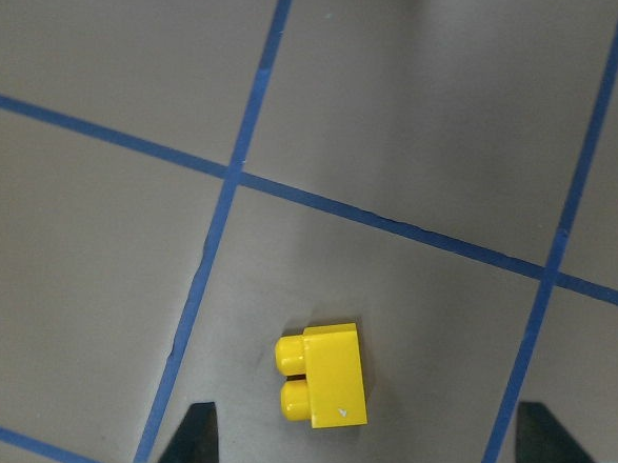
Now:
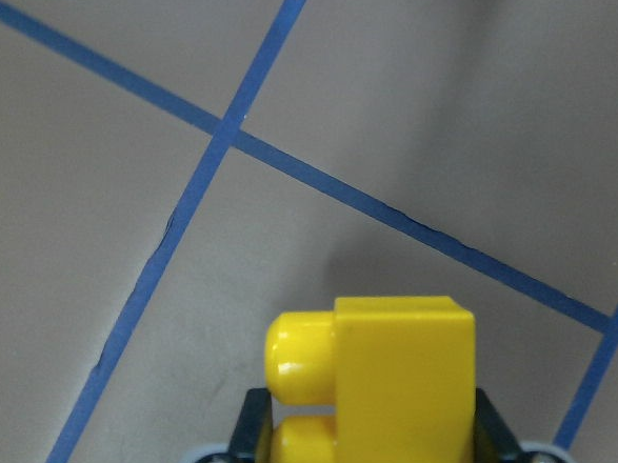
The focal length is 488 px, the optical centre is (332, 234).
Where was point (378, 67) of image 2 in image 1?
[338, 106]
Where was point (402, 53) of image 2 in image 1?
[355, 91]
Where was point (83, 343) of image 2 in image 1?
[160, 340]
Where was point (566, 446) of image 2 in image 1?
[522, 367]
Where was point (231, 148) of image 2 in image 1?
[238, 186]
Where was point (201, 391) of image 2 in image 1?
[247, 363]
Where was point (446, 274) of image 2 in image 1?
[412, 253]
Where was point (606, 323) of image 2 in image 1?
[541, 272]
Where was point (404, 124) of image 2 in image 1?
[364, 146]
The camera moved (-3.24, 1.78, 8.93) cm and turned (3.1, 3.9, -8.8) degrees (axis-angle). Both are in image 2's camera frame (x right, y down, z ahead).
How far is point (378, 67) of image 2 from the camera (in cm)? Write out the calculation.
In image 1: (338, 106)
Lens distortion: small
Corrected for the turn = (338, 106) rotated by (-3.1, -3.9, 8.8) degrees = (322, 134)
Parallax in y = 134 - 67 = 67 px
Pixels from centre = 134 - 234 = -100 px
Depth = (focal length × move down - pixels from centre × move ahead) / parallax = (488 × 1.78 - (-100) × 8.93) / 67 = (868.64 - (-893)) / 67 = 1761.64 / 67 = 26.3 cm
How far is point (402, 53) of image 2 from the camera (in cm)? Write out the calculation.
In image 1: (355, 91)
Lens distortion: small
Corrected for the turn = (355, 91) rotated by (-3.1, -3.9, 8.8) degrees = (341, 122)
Parallax in y = 122 - 53 = 69 px
Pixels from centre = 122 - 234 = -112 px
Depth = (focal length × move down - pixels from centre × move ahead) / parallax = (488 × 1.78 - (-112) × 8.93) / 69 = (868.64 - (-1000.16)) / 69 = 1868.8 / 69 = 27.1 cm
